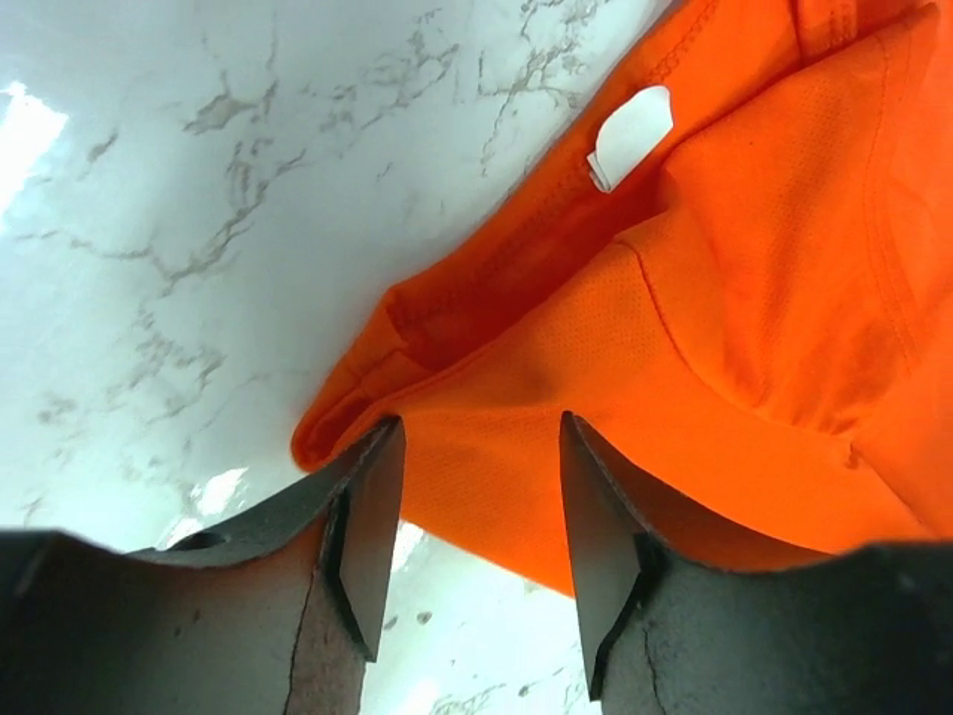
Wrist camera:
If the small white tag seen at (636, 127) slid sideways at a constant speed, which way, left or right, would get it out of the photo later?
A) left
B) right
A)
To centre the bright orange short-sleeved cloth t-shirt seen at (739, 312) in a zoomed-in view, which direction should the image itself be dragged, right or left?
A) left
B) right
A)
